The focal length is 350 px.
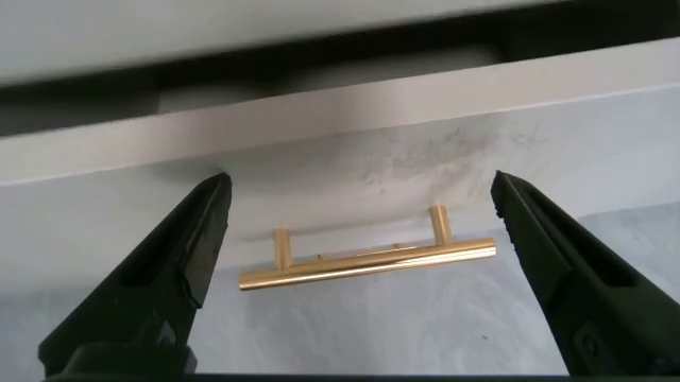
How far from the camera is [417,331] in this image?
1.899ft

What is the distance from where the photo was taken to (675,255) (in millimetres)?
607

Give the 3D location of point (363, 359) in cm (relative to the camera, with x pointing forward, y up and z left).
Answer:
(58.8, -28.7, -4.3)

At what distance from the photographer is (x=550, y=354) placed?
0.570 metres

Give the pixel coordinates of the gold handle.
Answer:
[366, 264]

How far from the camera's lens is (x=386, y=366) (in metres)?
0.594

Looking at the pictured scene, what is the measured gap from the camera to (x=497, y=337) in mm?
571

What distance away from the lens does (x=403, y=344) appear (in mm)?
581

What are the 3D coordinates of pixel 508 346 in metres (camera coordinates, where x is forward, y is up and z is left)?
(0.572, -0.259, -0.282)

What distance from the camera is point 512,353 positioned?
0.574 meters

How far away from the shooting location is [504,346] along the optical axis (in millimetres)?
572
